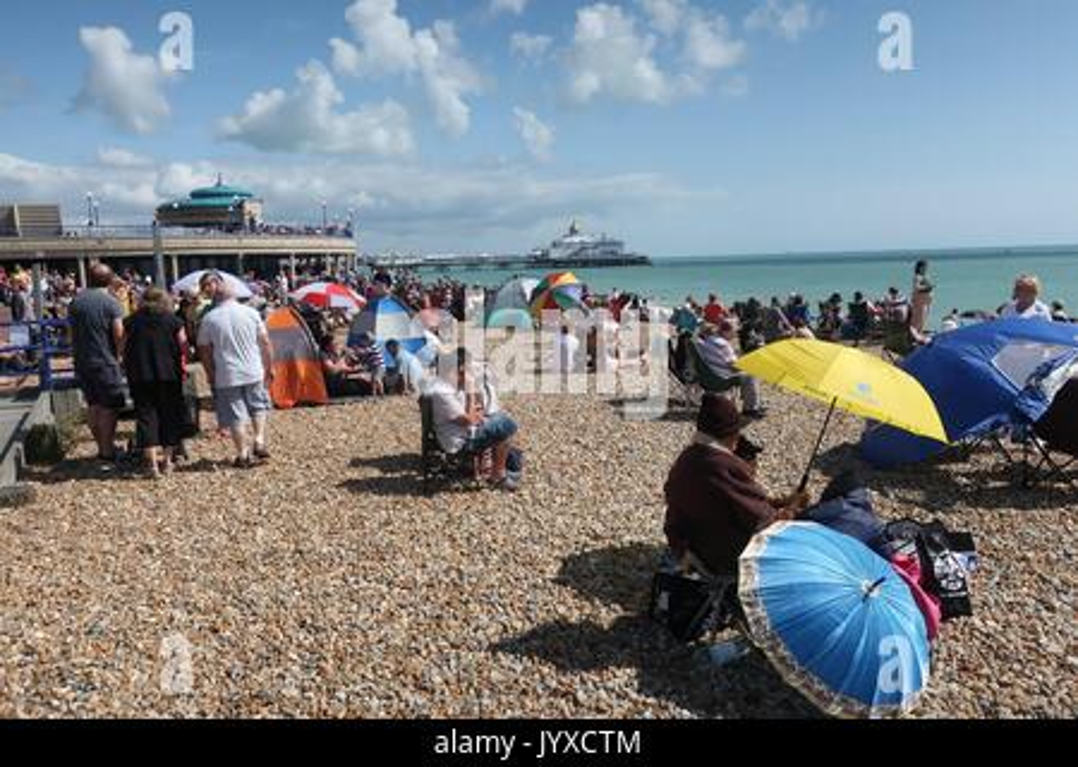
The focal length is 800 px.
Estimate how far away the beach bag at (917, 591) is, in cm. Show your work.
Opposite edges: (895, 555), (937, 637)
Real size ≈ 42.2 cm
Apparent size = √((937 - 895)² + (637 - 555)²) = 92 px
Distance = focal length · real size / apparent size = 800 · 42.2 / 92 = 367.0 cm
